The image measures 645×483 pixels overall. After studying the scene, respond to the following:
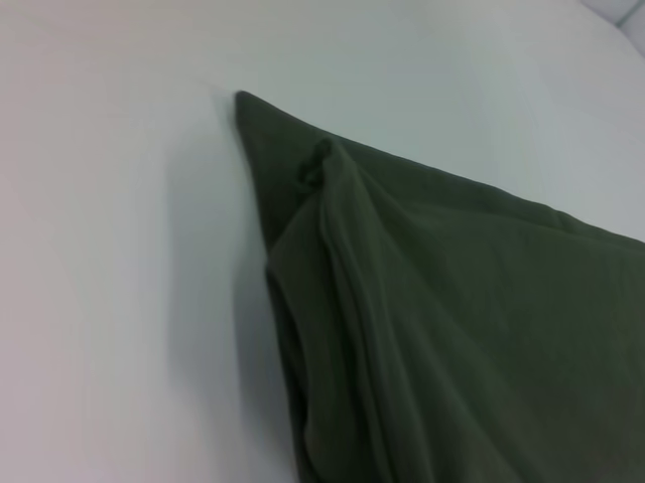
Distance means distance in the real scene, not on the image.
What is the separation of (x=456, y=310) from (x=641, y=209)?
1.070ft

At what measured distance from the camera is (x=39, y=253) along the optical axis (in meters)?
0.201

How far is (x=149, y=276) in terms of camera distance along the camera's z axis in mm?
218

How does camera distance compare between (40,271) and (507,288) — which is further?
(507,288)

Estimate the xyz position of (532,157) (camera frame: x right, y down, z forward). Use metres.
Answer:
(0.167, -0.067, 0.476)

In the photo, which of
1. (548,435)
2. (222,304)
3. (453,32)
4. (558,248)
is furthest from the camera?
(453,32)

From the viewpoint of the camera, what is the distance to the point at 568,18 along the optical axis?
33.06 inches

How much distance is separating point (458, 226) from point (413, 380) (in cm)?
13.9

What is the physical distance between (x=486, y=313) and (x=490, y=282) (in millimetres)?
26

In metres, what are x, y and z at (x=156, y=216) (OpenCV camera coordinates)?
(-0.061, -0.011, 0.237)

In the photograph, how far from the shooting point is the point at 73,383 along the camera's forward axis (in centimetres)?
18.1

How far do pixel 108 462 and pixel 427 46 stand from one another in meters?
0.419

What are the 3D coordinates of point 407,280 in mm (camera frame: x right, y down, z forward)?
(43, 17, 289)

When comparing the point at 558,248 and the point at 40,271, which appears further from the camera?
the point at 558,248

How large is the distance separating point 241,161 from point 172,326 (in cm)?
10.0

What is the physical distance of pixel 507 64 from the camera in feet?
1.895

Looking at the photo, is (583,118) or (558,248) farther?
(583,118)

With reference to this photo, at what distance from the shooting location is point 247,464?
196 millimetres

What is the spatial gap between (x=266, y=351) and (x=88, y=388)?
0.214 ft

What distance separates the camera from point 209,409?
0.200 m

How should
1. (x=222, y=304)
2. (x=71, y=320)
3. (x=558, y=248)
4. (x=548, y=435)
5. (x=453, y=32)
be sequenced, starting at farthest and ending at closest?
(x=453, y=32), (x=558, y=248), (x=548, y=435), (x=222, y=304), (x=71, y=320)

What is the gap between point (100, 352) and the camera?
0.629 ft

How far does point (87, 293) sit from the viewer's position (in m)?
0.202
